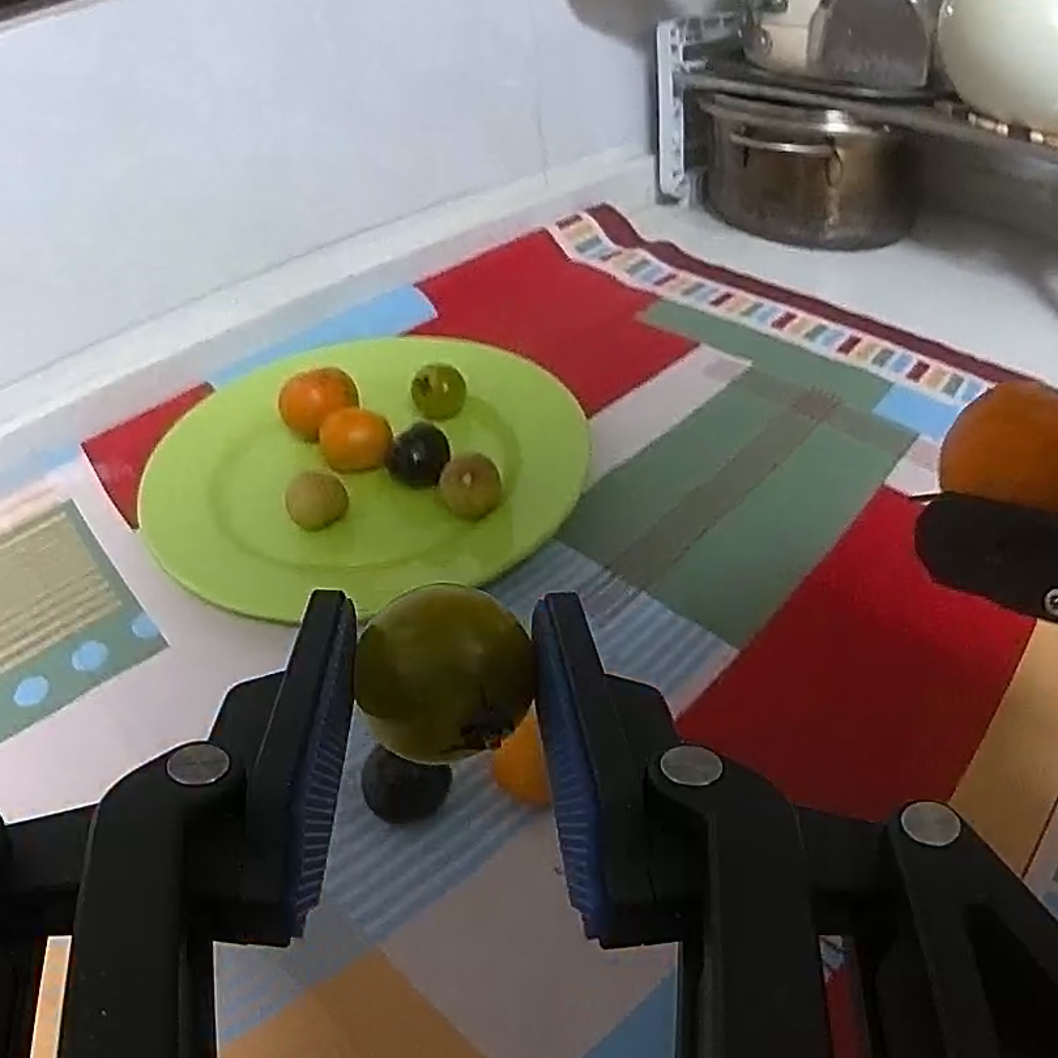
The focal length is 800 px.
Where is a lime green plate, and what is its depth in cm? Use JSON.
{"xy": [216, 524], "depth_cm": 35.8}
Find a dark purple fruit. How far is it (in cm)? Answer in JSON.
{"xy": [419, 452], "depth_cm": 36.4}
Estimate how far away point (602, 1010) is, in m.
0.174
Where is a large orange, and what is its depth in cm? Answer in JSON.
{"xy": [1022, 440], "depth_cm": 12.5}
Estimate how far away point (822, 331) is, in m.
0.471
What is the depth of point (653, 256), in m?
0.580
